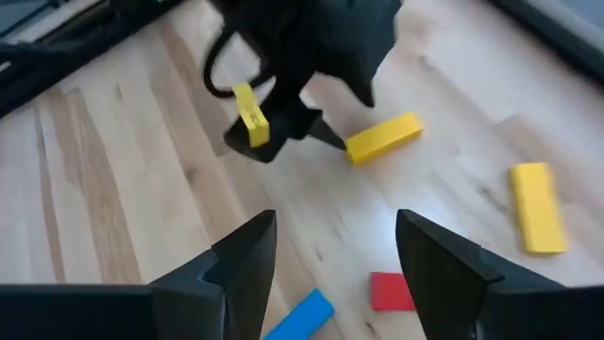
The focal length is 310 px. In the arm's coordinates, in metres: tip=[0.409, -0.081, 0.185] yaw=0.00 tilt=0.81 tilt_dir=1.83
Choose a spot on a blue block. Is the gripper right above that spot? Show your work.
Blue block: at (297, 316)
Where the gripper would land: (370, 271)
Error right in the picture: about -0.066 m
Error up in the picture: about -0.035 m
Picture right, in the arm's axes = (cos(yaw), sin(yaw)) = (cos(0.00), sin(0.00)) = (1.000, 0.000)
Picture up, in the arm's axes = (-sin(yaw), cos(yaw)) = (0.000, 1.000)
Move = error right * picture right + error up * picture up = -0.066 * (1.000, 0.000) + (-0.035) * (0.000, 1.000) = (-0.066, -0.035) m
New position = tip + move = (0.409, -0.081) + (-0.066, -0.035) = (0.343, -0.116) m
Length of the move = sqrt((-0.066)^2 + (-0.035)^2) = 0.075 m
Lined up (within 0.02 m)? 0.075 >= 0.02, so no
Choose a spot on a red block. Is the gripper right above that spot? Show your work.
Red block: at (392, 290)
Where the gripper would land: (370, 271)
Error right in the picture: about 0.016 m
Error up in the picture: about -0.015 m
Picture right, in the arm's axes = (cos(yaw), sin(yaw)) = (cos(0.00), sin(0.00)) = (1.000, 0.000)
Picture up, in the arm's axes = (-sin(yaw), cos(yaw)) = (0.000, 1.000)
Move = error right * picture right + error up * picture up = 0.016 * (1.000, 0.000) + (-0.015) * (0.000, 1.000) = (0.016, -0.015) m
New position = tip + move = (0.409, -0.081) + (0.016, -0.015) = (0.425, -0.096) m
Length of the move = sqrt(0.016^2 + (-0.015)^2) = 0.022 m
Lined up (within 0.02 m)? 0.022 >= 0.02, so no
